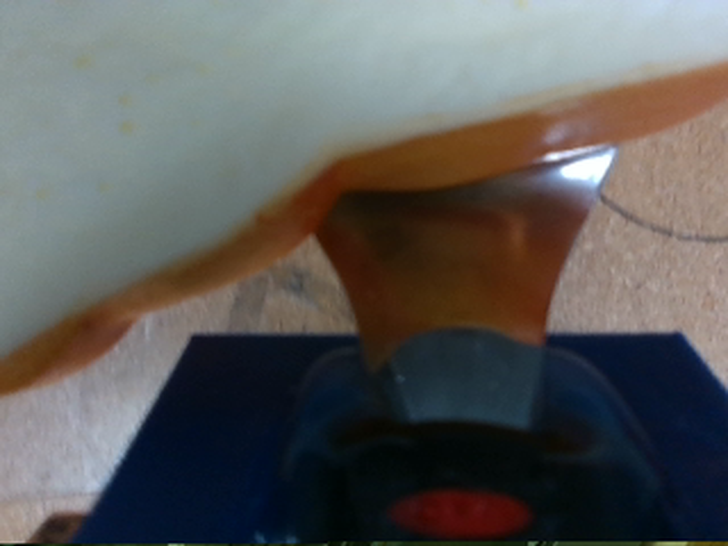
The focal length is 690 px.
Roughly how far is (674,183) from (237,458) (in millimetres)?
237

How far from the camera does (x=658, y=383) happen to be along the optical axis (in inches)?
3.28

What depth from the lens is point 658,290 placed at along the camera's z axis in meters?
0.259

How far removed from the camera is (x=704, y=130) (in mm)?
268

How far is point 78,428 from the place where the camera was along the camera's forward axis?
0.823 feet

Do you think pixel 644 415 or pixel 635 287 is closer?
pixel 644 415

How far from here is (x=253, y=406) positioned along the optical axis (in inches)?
3.13

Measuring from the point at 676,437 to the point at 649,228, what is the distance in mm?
202

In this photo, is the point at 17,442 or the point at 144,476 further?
the point at 17,442

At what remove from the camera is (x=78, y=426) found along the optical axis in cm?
25.1

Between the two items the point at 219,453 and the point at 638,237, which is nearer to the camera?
the point at 219,453

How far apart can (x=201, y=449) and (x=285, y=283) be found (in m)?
0.187

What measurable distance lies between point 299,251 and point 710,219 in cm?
15.5

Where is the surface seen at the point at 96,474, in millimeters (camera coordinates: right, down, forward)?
(-99, 72, 249)

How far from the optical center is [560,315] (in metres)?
0.258

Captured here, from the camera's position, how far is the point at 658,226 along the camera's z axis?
263mm

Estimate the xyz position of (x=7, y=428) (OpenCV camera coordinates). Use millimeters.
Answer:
(-132, 56, 251)

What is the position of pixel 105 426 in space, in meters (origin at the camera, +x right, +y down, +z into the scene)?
(-0.097, 0.056, 0.251)

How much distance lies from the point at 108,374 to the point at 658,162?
22.0 centimetres

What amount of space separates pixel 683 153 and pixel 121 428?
232 mm

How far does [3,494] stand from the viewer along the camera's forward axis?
9.72 inches
